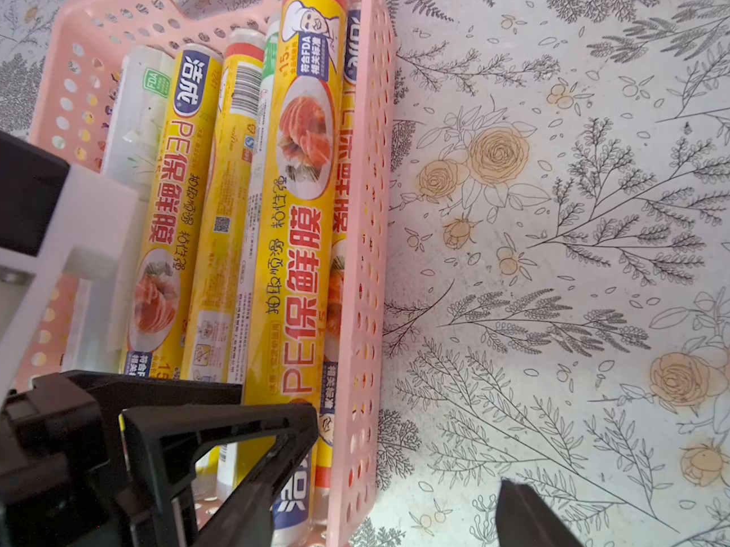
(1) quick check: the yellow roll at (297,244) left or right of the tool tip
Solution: left
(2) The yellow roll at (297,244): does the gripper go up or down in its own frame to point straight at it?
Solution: up
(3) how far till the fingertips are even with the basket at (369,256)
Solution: 5.4 inches
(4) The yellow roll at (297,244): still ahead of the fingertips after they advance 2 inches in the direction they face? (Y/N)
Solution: Y
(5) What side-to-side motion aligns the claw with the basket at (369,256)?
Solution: left by 0.3 inches
